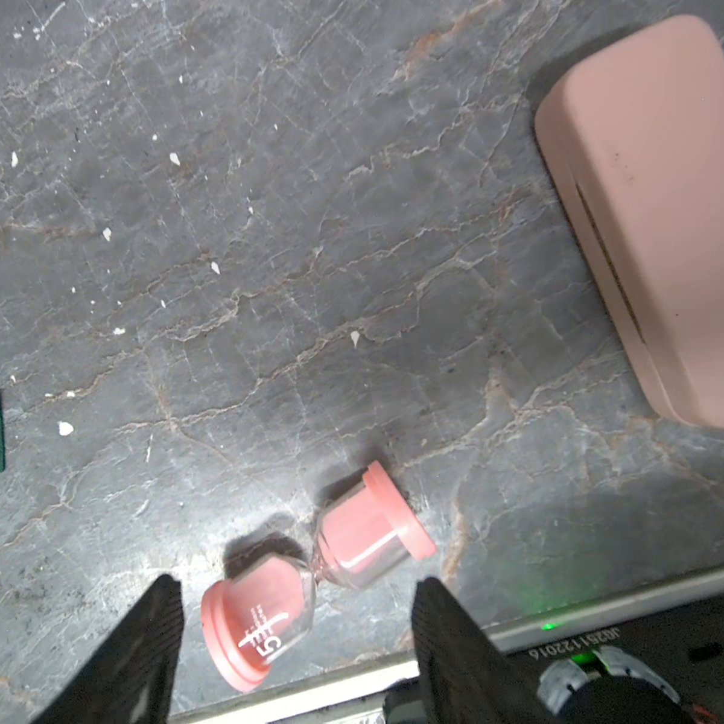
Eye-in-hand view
How far forward until the jaws are level with the pink case near [685, 214]? Tell me briefly.
=> 4.7 in along the approach axis.
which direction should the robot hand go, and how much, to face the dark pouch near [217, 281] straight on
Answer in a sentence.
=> This photo doesn't show any dark pouch.
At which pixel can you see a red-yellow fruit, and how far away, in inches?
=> I can't tell, because I don't see any red-yellow fruit.
